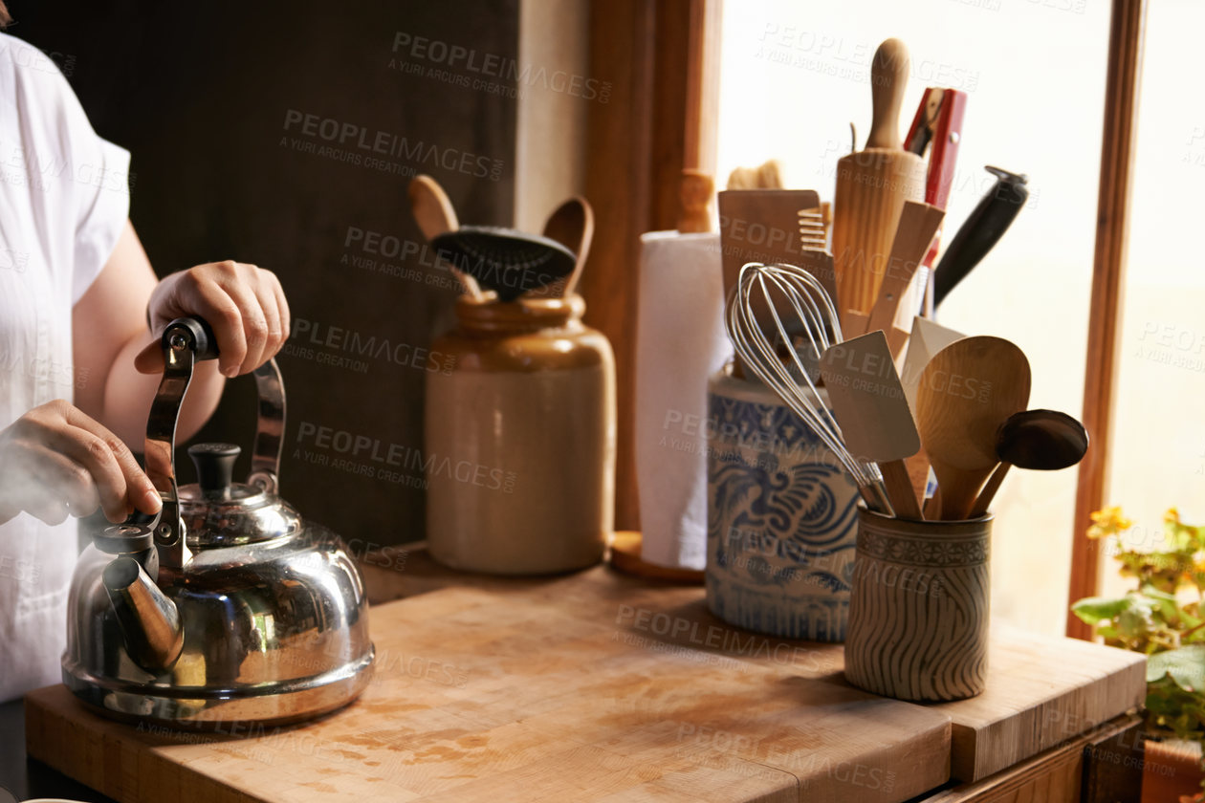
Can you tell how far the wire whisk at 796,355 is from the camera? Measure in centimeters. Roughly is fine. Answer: 116 cm
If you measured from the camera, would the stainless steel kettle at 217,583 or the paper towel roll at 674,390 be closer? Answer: the stainless steel kettle
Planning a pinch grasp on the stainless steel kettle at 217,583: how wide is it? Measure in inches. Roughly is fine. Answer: 10 in
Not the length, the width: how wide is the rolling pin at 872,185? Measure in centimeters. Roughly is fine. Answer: 6 cm
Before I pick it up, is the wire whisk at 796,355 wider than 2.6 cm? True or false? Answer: true
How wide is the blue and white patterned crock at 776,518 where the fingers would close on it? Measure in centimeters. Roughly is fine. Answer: 11 cm
